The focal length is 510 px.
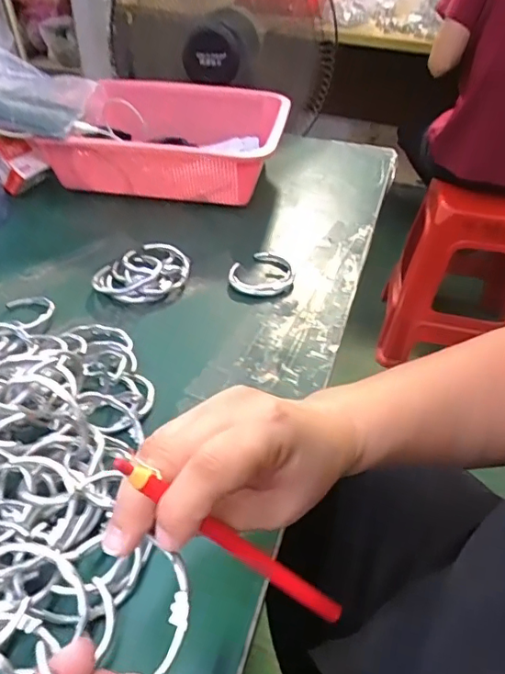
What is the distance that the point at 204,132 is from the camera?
0.736 meters

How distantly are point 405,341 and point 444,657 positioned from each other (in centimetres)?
126.9

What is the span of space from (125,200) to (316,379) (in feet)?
1.180

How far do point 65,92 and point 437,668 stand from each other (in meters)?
0.663

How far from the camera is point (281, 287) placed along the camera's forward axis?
497 mm

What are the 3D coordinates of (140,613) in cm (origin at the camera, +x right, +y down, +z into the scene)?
(-6.2, 15.3, 28.2)

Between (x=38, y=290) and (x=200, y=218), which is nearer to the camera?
(x=38, y=290)

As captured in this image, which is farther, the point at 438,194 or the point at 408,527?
the point at 438,194

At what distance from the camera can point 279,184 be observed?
2.213ft

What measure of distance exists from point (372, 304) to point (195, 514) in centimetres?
177.4

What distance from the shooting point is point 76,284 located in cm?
50.4

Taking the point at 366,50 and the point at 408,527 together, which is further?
the point at 366,50

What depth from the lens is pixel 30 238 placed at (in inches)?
22.38

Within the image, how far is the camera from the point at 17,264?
1.734 feet

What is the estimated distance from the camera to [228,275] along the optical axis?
51.3 cm

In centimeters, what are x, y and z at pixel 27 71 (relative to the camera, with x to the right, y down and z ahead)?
(-28.0, -33.0, 63.2)

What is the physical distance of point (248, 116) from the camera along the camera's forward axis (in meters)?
0.705

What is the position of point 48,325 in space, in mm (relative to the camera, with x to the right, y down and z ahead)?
(-182, -10, 453)

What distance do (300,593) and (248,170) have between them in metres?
0.445

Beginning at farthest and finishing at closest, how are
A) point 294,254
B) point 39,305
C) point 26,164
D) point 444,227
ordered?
point 444,227
point 26,164
point 294,254
point 39,305

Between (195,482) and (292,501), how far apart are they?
0.063 m

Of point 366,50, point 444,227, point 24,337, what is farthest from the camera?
point 366,50

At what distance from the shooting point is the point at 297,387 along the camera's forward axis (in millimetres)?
410
